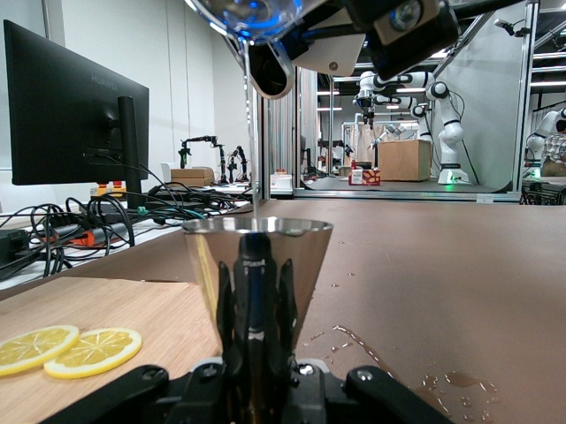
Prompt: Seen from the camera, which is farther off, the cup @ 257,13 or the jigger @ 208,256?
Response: The cup

